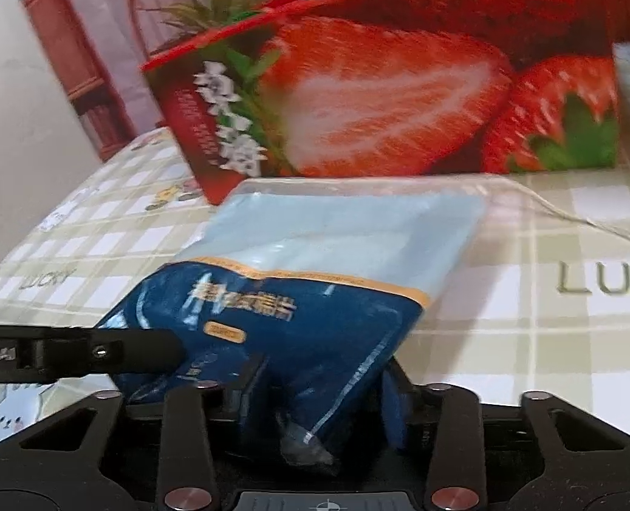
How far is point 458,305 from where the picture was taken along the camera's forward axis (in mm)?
200

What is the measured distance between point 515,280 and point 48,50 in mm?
1174

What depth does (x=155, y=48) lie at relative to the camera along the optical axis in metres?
0.809

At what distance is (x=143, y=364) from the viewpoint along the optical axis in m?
0.149

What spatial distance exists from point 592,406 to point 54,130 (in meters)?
1.350

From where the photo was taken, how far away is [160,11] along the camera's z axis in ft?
2.435

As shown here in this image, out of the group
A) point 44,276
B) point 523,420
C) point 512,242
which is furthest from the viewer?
point 44,276

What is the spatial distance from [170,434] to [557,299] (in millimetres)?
171

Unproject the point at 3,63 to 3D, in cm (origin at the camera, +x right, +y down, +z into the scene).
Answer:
(-86.7, -53.4, 96.4)

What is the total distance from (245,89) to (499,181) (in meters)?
0.175

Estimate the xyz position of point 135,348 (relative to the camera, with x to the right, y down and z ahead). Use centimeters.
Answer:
(-6.4, 3.3, 15.1)

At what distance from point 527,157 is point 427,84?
76 mm

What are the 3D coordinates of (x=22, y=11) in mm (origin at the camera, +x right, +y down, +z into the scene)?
(-748, -621, 856)

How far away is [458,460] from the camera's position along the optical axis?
65 millimetres

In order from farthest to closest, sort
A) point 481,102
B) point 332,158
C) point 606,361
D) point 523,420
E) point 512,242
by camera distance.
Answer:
1. point 332,158
2. point 481,102
3. point 512,242
4. point 606,361
5. point 523,420

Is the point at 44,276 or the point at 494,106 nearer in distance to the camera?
the point at 494,106

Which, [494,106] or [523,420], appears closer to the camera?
[523,420]

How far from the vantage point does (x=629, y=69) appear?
0.333 m

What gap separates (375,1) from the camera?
221 millimetres

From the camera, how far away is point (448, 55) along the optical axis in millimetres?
228

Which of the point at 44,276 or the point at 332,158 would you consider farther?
the point at 44,276

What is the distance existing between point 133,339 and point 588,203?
23.4 centimetres

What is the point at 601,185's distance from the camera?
22.5cm
